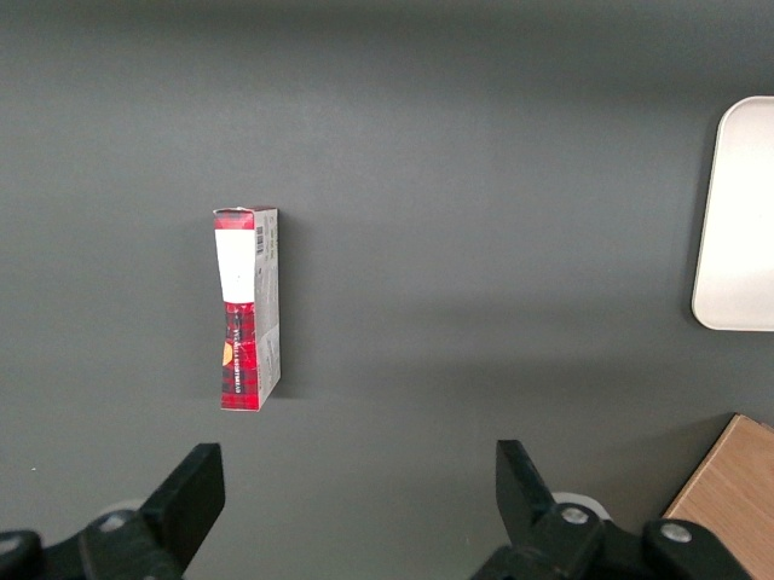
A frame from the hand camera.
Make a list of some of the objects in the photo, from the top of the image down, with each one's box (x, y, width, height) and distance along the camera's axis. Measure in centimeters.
white tray: [693, 97, 81, 234], 54.1 cm
red and white box: [214, 207, 67, 204], 43.0 cm
brown wooden block: [664, 414, 110, 166], 53.3 cm

